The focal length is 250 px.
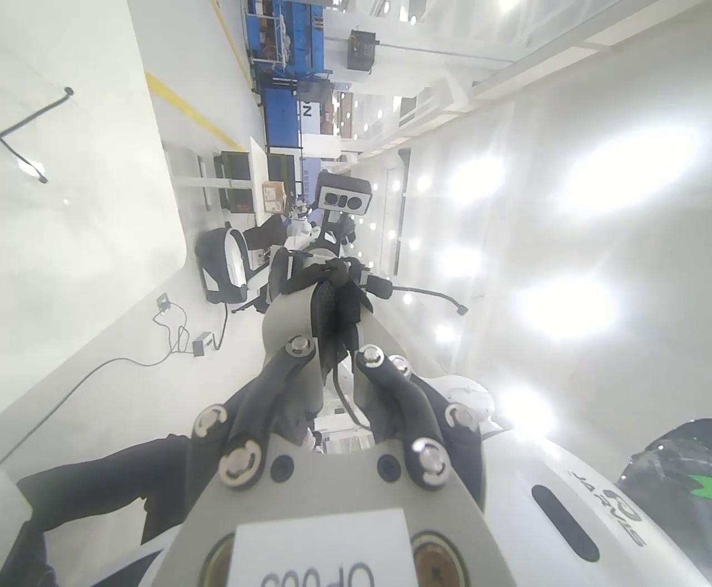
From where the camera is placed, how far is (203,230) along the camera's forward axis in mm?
2272

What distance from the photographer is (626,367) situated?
10.220 feet

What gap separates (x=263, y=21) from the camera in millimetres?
4316

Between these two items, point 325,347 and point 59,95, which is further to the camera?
point 59,95

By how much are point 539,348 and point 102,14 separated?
5066 millimetres

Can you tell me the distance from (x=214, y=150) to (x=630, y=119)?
4.990 m

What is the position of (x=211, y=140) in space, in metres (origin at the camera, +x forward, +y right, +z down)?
(2.595, -1.367, -1.576)

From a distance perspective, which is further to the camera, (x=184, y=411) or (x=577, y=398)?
(x=577, y=398)

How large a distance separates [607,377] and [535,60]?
4713mm

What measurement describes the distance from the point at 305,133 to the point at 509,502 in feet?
21.836

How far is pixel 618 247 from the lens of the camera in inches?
123.75

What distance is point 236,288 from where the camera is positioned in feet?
7.108

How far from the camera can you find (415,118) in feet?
17.446

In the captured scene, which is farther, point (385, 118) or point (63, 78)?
point (385, 118)

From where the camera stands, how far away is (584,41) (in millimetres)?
3327

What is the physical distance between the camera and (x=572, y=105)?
352.9 centimetres

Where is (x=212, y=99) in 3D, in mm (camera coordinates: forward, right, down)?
(2648, -1389, -2053)

